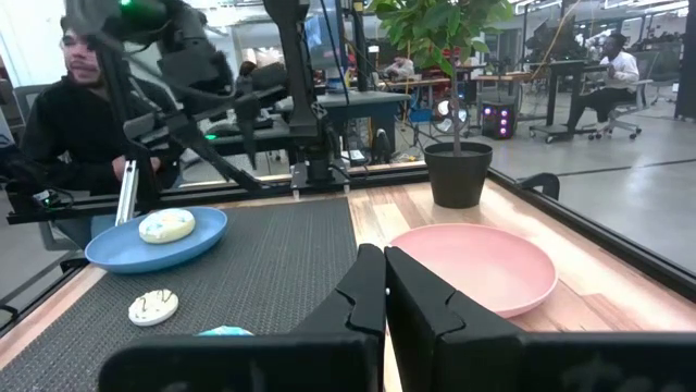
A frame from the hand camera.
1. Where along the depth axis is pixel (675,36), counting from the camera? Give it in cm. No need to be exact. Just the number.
334
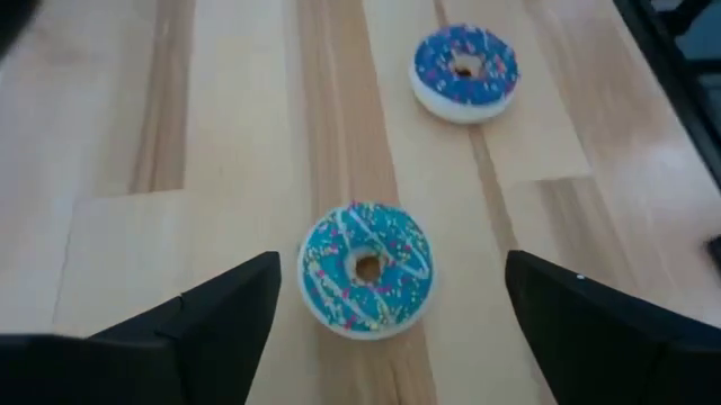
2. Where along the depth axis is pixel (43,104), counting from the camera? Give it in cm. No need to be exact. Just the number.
17
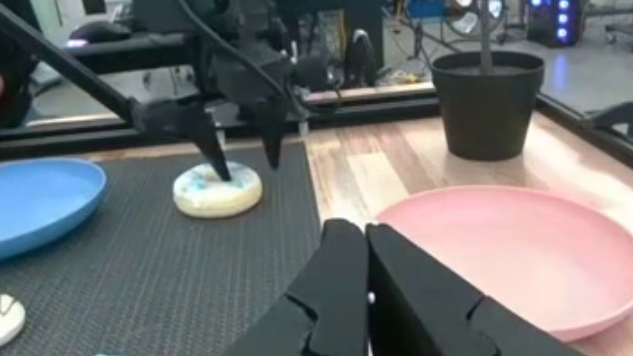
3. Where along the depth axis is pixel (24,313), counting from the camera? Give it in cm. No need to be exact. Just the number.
40
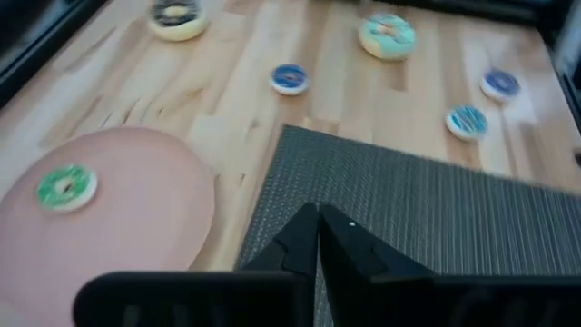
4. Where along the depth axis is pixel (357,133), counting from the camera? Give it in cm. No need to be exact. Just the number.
36
